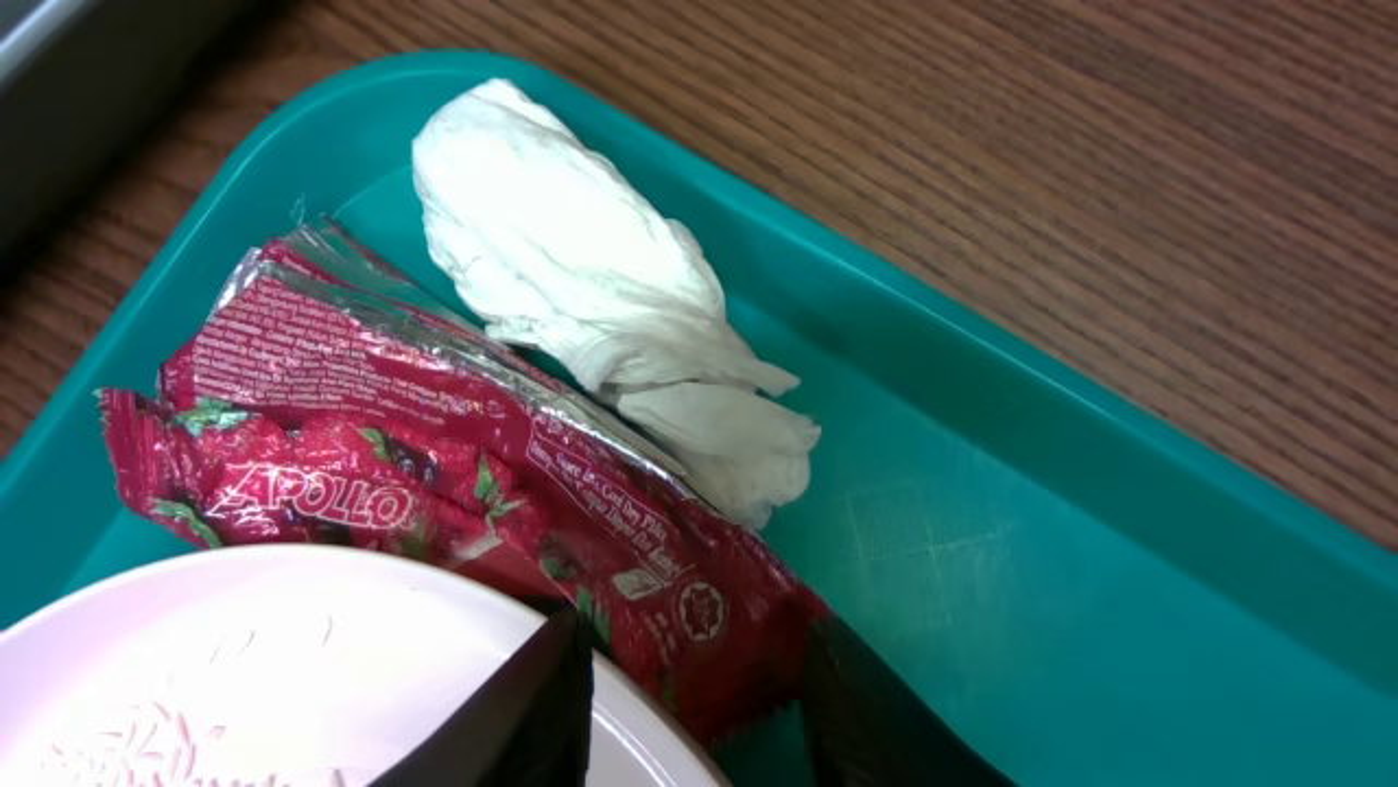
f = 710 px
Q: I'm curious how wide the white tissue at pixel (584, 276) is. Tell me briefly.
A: Around 3.0 cm, I'd say.
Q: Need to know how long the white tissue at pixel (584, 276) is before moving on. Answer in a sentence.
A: My estimate is 8.6 cm.
